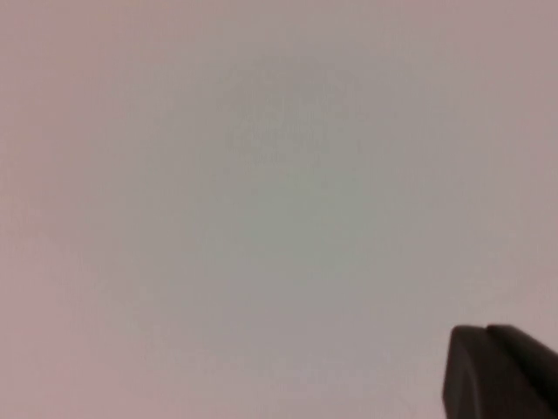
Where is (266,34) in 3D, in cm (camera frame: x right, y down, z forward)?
(-0.3, -10.6, 31.0)

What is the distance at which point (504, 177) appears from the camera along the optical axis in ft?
1.001

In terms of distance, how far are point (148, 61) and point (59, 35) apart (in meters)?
0.056

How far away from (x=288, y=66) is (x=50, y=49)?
143 mm

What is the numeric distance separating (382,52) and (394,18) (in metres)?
0.021

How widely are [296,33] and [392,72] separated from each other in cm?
6.0

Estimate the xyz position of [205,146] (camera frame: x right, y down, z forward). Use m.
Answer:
(-0.040, -0.042, 0.316)

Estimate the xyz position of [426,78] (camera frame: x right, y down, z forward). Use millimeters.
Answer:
(89, -79, 305)

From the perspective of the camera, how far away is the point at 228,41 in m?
0.311

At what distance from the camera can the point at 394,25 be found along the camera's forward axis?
0.306 meters

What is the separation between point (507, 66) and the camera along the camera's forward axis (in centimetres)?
30.2

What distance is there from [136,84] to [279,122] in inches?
3.48

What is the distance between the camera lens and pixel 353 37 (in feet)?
1.007

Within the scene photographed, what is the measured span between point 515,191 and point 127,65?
0.780 ft

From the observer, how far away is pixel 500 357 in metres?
0.095

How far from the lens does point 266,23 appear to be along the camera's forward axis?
1.018ft

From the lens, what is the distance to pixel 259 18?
31.1 cm

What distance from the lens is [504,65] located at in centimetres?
30.2
